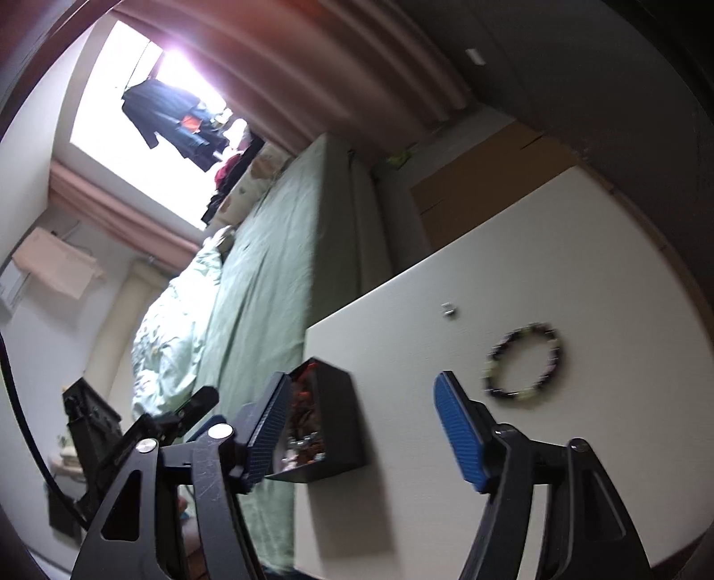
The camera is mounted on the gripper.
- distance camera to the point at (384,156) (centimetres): 146
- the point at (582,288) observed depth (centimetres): 17
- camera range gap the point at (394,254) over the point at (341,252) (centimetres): 42
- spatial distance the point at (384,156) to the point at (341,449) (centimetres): 161
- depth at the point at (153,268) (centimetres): 202
